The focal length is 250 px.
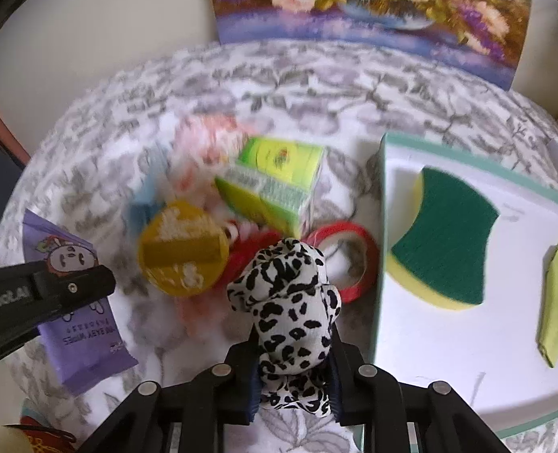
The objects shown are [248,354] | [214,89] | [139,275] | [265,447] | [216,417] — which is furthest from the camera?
[214,89]

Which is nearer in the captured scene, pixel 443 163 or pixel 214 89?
pixel 443 163

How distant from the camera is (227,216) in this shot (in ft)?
0.56

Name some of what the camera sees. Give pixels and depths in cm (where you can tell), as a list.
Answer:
- red tape ring [362, 256]
- green tissue pack [274, 188]: 14.8 cm
- leopard-print scrunchie [286, 292]: 9.0 cm
- green-and-yellow sponge [443, 237]: 13.6 cm
- yellow round lid [182, 256]: 12.3 cm
- pink cloth [202, 140]: 15.3 cm

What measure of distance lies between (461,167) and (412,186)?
60 millimetres

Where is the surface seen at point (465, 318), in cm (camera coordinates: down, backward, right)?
(6.3, -13.4, 13.7)

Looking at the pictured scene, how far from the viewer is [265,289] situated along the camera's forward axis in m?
0.09

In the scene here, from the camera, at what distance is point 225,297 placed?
6.22 inches

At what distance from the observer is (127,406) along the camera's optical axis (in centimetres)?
4.9

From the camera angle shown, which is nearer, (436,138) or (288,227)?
(288,227)

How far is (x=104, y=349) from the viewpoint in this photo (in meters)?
0.10

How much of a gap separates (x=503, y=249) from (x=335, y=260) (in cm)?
16.0

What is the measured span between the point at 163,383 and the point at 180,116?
0.934 feet

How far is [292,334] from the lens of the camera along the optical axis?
0.08 m

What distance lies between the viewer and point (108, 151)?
0.861 feet

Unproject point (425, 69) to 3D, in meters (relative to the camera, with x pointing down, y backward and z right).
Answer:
(-0.267, -0.292, 0.229)

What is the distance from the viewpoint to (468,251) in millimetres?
129

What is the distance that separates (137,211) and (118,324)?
0.355 feet
